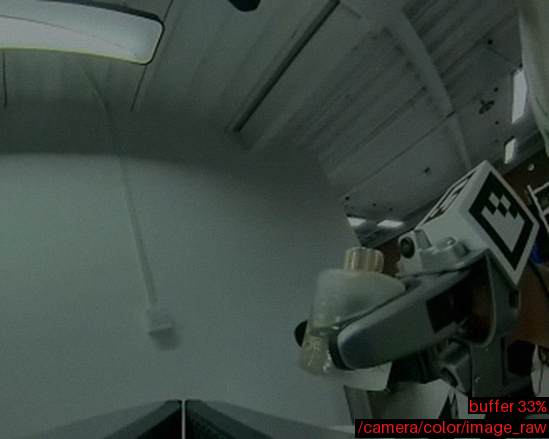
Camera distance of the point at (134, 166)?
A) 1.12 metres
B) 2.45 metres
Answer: A)
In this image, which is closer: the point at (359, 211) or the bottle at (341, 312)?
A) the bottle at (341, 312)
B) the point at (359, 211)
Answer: A)
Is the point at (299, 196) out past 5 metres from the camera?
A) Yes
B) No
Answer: B)
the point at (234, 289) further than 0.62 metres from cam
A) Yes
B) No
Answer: A)
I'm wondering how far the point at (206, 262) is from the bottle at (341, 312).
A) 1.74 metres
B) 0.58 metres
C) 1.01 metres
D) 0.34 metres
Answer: C)
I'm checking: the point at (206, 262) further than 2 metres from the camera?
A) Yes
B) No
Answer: B)
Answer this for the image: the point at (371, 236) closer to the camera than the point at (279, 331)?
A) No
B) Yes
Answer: A)
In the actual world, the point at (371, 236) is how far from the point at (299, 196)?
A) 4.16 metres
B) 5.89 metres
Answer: A)
